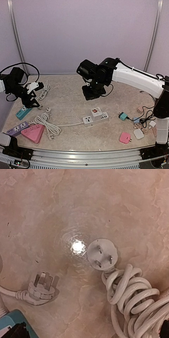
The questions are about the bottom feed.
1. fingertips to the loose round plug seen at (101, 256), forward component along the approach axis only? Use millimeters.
~109 mm.
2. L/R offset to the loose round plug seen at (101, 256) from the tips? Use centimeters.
1.0 cm right.
